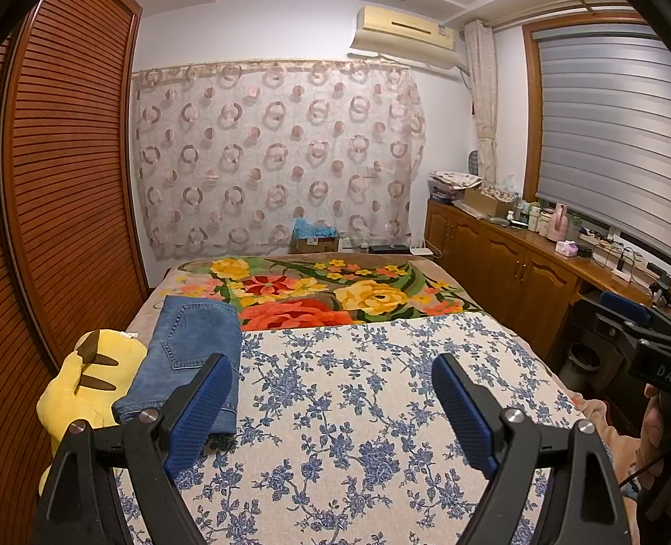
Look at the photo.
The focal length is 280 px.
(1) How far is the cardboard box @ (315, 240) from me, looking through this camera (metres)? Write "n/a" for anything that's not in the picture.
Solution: I'd say 1.973 m.
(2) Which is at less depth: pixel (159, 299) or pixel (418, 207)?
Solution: Closer: pixel (159, 299)
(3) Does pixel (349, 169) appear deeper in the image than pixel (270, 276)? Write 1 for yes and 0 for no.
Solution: 1
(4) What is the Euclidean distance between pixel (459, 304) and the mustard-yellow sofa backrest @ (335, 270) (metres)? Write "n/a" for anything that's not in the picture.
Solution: n/a
